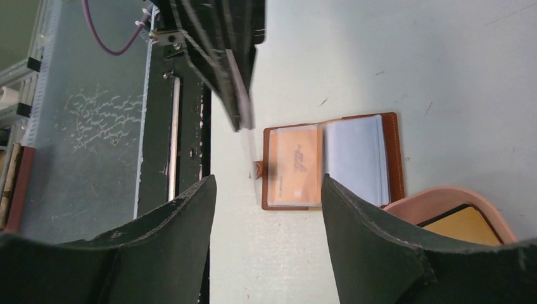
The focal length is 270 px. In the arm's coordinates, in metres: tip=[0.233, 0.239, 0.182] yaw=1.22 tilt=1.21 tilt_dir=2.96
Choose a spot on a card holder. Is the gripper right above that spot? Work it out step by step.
Card holder: at (390, 126)
Going straight down, the gripper lands at: (331, 207)
Error right in the picture ≈ 0.069 m
Error up in the picture ≈ 0.082 m
Picture right, in the arm's axes = (cos(yaw), sin(yaw)) = (cos(1.22), sin(1.22)) = (0.344, 0.939)
Picture up, in the arm's axes = (-sin(yaw), cos(yaw)) = (-0.939, 0.344)
Move = error right × picture right + error up × picture up = 0.069 × (0.344, 0.939) + 0.082 × (-0.939, 0.344) = (-0.053, 0.093) m
Goal = tip + move = (0.233, 0.239) + (-0.053, 0.093) = (0.180, 0.332) m
Length of the move = √((-0.053)² + 0.093²) = 0.107 m
Lined up (within 0.02 m)? 0.107 ≥ 0.02, so no
